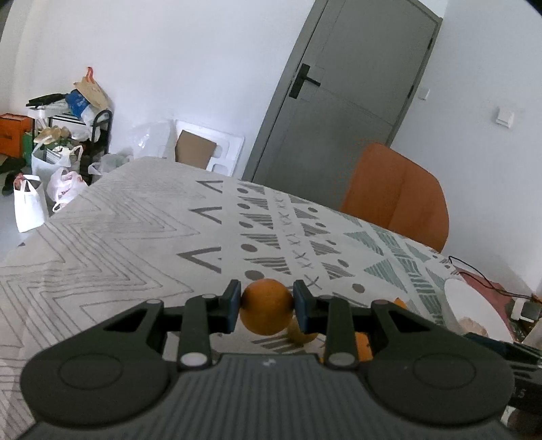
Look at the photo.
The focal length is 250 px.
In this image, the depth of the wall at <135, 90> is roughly 1288 mm.
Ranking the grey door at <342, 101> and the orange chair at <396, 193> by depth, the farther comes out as the grey door.
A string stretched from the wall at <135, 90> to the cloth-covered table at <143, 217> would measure 1530 mm.
